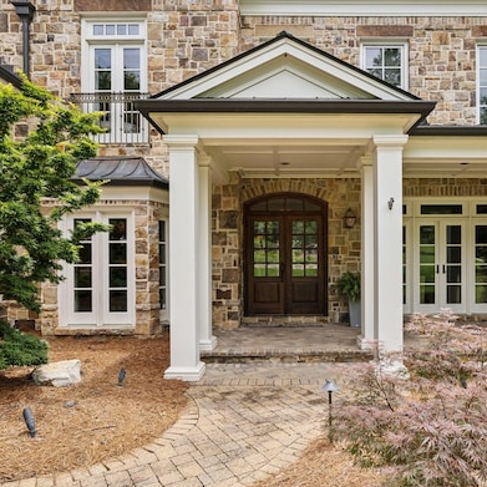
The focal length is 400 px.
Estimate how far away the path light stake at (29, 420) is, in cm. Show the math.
Opposite edges: (25, 407), (34, 437)
Real size ≈ 24.9 cm
Size in pixels = sqrt((34 - 25)^2 + (437 - 407)^2) = 31 px
Depth = focal length * real size / size in pixels = 400 * 24.9 / 31 = 321.3 cm
